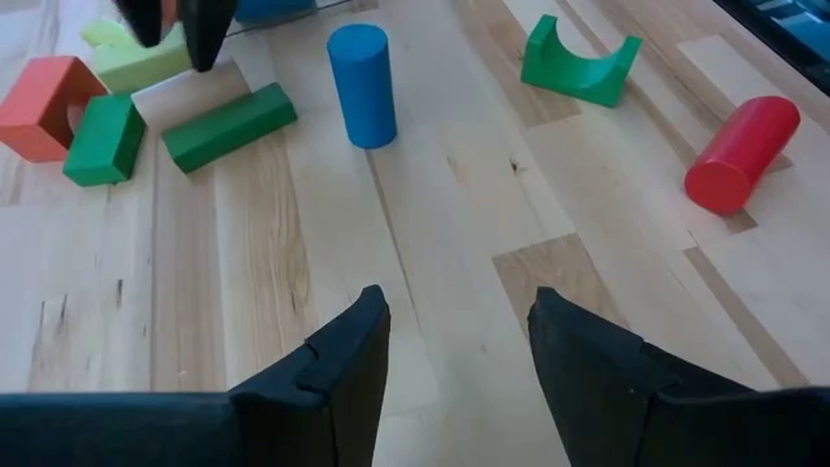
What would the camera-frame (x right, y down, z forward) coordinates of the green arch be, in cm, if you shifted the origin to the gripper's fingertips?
[9.3, -11.5, 14.3]
